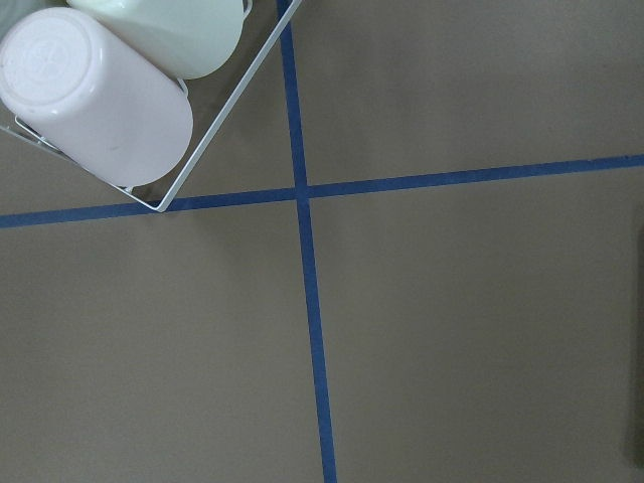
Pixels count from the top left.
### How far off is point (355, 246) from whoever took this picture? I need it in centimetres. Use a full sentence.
Along the camera's viewing axis, point (355, 246) is 37.3 cm out.

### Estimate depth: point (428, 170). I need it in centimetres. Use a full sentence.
The camera sees point (428, 170) at a depth of 37.7 cm.

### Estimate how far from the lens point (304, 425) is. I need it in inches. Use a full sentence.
The z-distance from the camera to point (304, 425) is 14.4 in.

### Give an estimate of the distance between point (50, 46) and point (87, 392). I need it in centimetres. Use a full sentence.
Between point (50, 46) and point (87, 392), the distance is 26.3 cm.

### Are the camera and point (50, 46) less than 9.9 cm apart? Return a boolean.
False

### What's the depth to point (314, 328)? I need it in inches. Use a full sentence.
Relative to the camera, point (314, 328) sits at a depth of 14.5 in.

